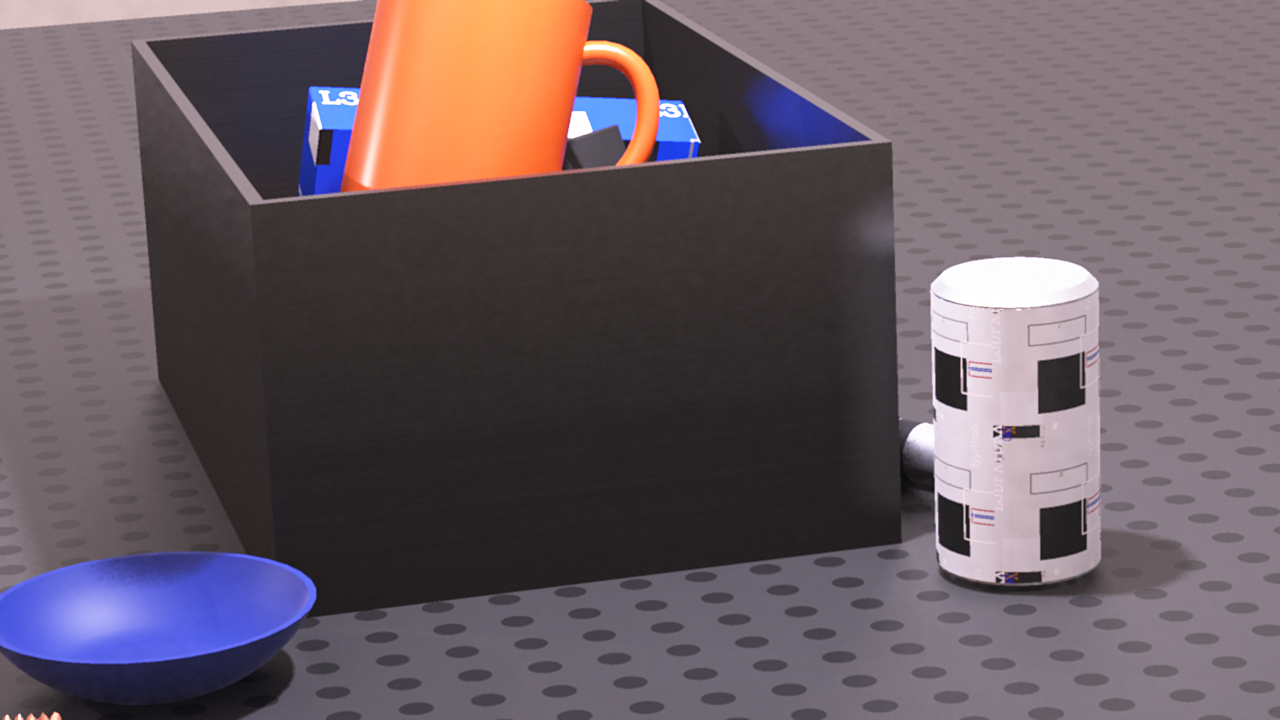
Question: Please compare the spot at pixel column 1200, row 143 and the can @ column 1016, row 423 and say which is nearer to the camera.
A. the spot at pixel column 1200, row 143
B. the can @ column 1016, row 423
Answer: B

Question: Quick sanity check: the bowl @ column 152, row 624 more than 0.75 m out from the camera?
A. No
B. Yes
Answer: B

Question: Estimate how far from the lens the mug @ column 480, row 91 is.
A. 4.87 m
B. 1.46 m
C. 8.89 m
D. 2.67 m
Answer: B

